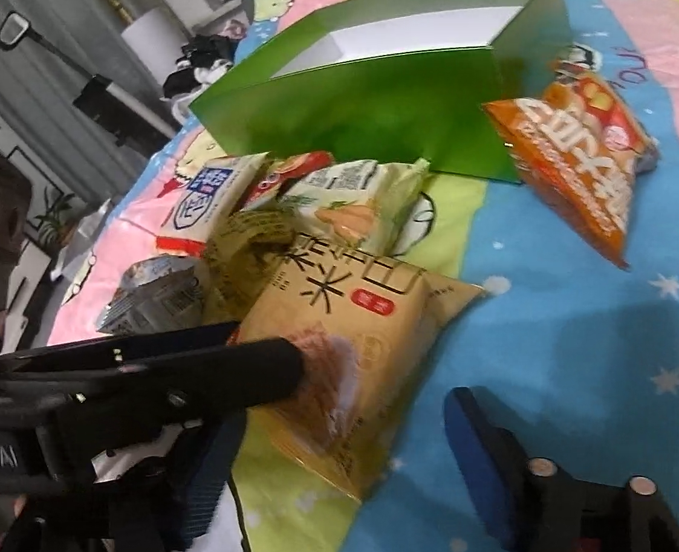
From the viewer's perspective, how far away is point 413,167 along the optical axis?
187mm

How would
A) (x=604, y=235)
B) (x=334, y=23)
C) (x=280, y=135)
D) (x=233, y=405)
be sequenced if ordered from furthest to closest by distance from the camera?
(x=334, y=23) > (x=280, y=135) > (x=604, y=235) > (x=233, y=405)

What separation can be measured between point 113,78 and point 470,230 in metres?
1.655

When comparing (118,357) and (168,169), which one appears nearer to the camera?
(118,357)

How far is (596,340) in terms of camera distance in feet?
0.350

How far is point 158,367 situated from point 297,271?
71 millimetres

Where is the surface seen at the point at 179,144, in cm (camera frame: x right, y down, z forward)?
(-20.1, -16.8, 41.9)

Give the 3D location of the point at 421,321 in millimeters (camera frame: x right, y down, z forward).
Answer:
(27, 15, 121)

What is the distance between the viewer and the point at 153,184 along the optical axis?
0.378 metres

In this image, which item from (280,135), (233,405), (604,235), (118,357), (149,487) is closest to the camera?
(149,487)

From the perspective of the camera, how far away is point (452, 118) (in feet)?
0.510

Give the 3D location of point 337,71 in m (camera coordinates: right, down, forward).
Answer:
(-0.001, -0.104, 0.169)

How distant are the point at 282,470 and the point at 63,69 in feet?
6.227

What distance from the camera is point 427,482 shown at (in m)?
0.106

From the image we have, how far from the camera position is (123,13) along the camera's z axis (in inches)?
35.87

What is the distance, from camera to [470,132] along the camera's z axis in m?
0.157

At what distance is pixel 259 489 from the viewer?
125 mm

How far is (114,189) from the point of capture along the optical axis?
184.6 cm

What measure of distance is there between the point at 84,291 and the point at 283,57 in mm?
311

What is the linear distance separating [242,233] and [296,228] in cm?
3.1

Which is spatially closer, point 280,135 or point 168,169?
point 280,135

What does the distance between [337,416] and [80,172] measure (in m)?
2.369
